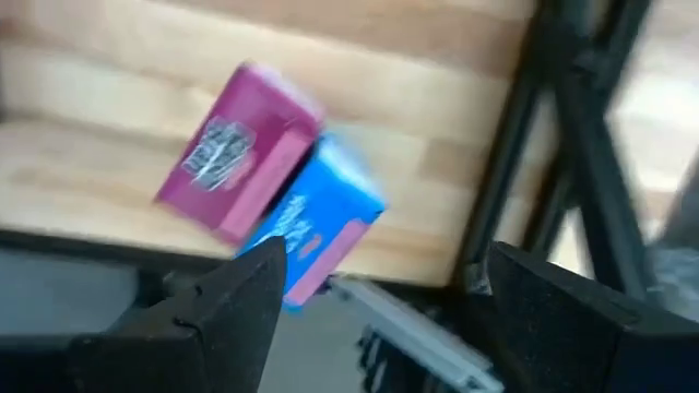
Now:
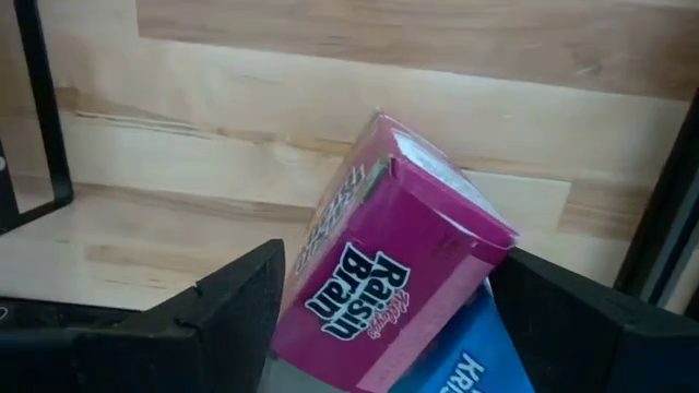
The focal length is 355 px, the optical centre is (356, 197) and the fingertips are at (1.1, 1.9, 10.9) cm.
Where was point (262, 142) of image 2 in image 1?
[181, 87]
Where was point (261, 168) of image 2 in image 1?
[178, 109]
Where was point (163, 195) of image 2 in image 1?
[87, 125]
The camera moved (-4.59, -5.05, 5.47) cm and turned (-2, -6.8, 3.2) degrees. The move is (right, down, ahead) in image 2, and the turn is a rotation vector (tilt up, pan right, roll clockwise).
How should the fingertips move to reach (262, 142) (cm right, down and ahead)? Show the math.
Match in image 1: (181, 87)
Lens distortion: small
Corrected for the turn = (181, 87) rotated by (2, 6.8, -3.2) degrees = (223, 88)
Shift in y = 88 − 142 = -54 px
Pixels from centre = 88 − 197 = -109 px
Depth = (focal length × move down − pixels from centre × move ahead) ÷ shift = (355 × (-5.05) − (-109) × 5.47) ÷ (-54) = (-1792.75 − (-596.23)) ÷ (-54) = -1196.52 ÷ (-54) = 22.2 cm
Right of the camera = (x − centre x) × depth ÷ focal length = (262 − 356) × 22.2 ÷ 355 = -5.9 cm
Down from the camera = (y − centre y) × depth ÷ focal length = (142 − 197) × 22.2 ÷ 355 = -3.4 cm
From the fingertips = (right, down, depth) − fingertips = (-5.9, -3.4, 22.2) − (1.1, 1.9, 10.9) = (-7.0, -5.3, 11.3) cm
Would the fingertips close on that exact spot? no
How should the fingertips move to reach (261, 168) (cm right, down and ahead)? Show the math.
Match in image 1: (178, 109)
Lens distortion: small
Corrected for the turn = (178, 109) rotated by (2, 6.8, -3.2) degrees = (222, 109)
Shift in y = 109 − 168 = -59 px
Pixels from centre = 109 − 197 = -88 px
Depth = (focal length × move down − pixels from centre × move ahead) ÷ shift = (355 × (-5.05) − (-88) × 5.47) ÷ (-59) = (-1792.75 − (-481.36)) ÷ (-59) = -1311.39 ÷ (-59) = 22.2 cm
Right of the camera = (x − centre x) × depth ÷ focal length = (261 − 356) × 22.2 ÷ 355 = -5.9 cm
Down from the camera = (y − centre y) × depth ÷ focal length = (168 − 197) × 22.2 ÷ 355 = -1.8 cm
From the fingertips = (right, down, depth) − fingertips = (-5.9, -1.8, 22.2) − (1.1, 1.9, 10.9) = (-7.0, -3.7, 11.3) cm
Would the fingertips close on that exact spot? no
